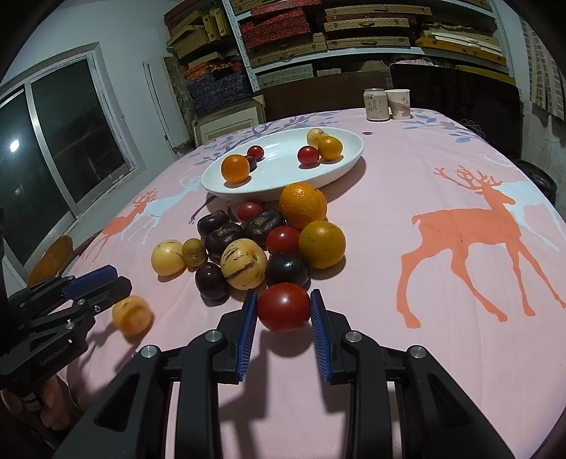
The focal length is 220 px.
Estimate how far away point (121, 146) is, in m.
1.109
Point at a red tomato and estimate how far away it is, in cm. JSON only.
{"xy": [283, 307], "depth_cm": 11.2}
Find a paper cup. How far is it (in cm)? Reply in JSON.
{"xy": [401, 105], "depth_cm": 43.0}
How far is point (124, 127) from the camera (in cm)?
104.6
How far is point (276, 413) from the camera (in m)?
0.097
